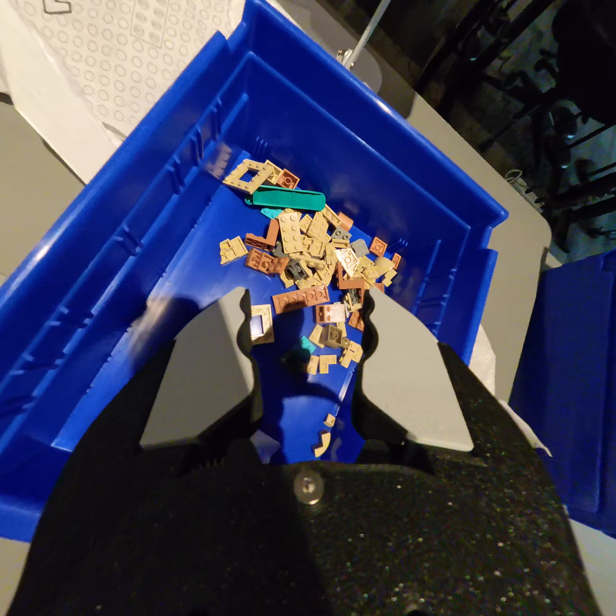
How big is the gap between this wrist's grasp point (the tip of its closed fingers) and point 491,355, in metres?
0.210

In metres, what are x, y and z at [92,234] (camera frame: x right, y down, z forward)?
(-0.093, -0.032, 0.112)

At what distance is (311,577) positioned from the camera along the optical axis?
1.55 inches

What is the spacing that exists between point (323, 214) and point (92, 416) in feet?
0.779

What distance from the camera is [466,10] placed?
1630mm

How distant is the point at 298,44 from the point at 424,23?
2115mm

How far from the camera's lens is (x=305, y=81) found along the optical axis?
163 mm

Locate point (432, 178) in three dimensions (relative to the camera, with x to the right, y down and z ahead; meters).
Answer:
(0.090, -0.094, 0.187)

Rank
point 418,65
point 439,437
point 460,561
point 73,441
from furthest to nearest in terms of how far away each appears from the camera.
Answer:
point 418,65 → point 73,441 → point 439,437 → point 460,561

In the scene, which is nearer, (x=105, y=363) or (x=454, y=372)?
(x=454, y=372)

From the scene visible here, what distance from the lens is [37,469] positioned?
145 mm

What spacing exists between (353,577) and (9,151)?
29.1 cm

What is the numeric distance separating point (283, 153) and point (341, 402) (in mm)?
223

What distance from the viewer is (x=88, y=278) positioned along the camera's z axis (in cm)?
12.3

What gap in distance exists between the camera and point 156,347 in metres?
0.192

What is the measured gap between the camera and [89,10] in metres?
0.165

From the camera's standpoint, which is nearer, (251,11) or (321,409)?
(251,11)

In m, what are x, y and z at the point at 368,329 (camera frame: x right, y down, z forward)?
(0.023, 0.008, 0.100)

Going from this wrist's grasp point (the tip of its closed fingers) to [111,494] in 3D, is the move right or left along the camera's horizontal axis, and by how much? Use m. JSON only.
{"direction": "left", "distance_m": 0.039}

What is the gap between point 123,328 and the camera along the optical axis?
0.181 m

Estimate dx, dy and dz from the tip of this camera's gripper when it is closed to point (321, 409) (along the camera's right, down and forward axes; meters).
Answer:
(0.012, 0.100, 0.085)

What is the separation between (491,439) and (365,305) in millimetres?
68

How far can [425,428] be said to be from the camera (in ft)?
0.210

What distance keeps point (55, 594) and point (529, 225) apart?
503 mm

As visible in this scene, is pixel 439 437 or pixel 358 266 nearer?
pixel 439 437

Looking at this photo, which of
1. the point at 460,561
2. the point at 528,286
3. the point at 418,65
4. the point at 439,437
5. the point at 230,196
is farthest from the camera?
the point at 418,65

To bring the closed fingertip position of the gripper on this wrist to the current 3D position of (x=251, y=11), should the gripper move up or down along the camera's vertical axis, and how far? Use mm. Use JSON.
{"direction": "up", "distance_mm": 151}
